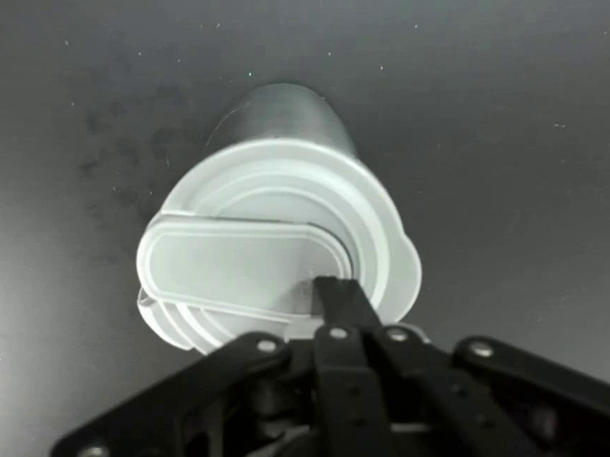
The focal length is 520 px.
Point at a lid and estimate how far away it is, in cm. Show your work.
Position in the image: (276, 216)
Edge pixels: (137, 261), (398, 218)
Span in the image = √((398 - 137)² + (261 - 218)²) = 265 px
True span ≈ 9.1 cm
Distance = focal length · true span / span in the image = 520 · 9.1 / 265 = 17.9 cm
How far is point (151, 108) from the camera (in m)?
0.39
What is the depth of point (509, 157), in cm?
38.9
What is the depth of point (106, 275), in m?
0.45
